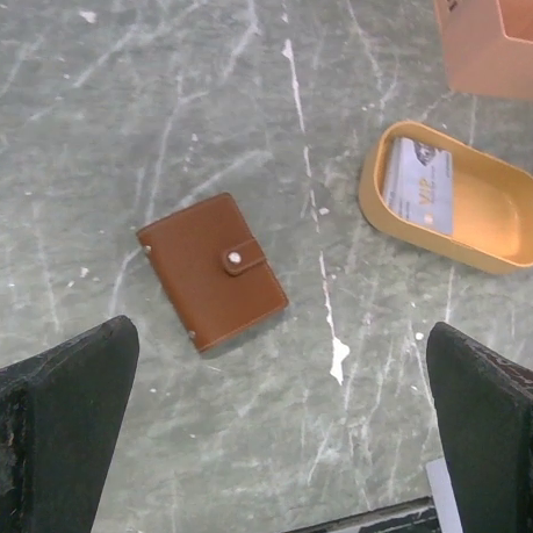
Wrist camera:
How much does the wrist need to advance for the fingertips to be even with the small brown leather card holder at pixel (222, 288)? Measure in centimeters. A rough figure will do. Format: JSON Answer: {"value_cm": 15}
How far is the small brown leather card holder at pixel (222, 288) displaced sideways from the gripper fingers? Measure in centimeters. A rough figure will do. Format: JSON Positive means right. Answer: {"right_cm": -6}
